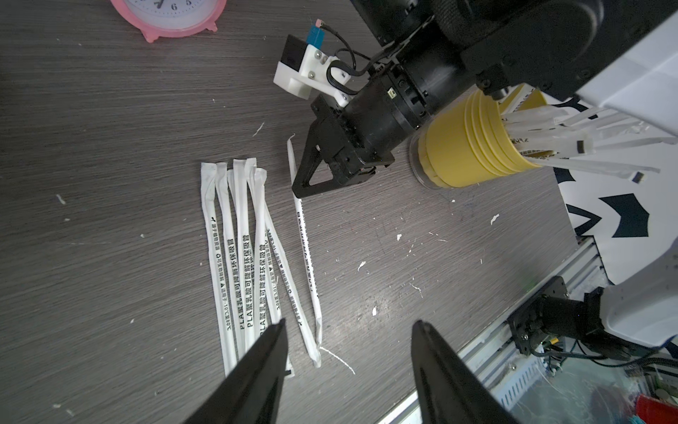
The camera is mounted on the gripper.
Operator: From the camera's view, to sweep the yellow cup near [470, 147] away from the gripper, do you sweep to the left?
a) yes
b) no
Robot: b) no
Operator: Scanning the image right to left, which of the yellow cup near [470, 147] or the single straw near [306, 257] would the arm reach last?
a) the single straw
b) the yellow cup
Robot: a) the single straw
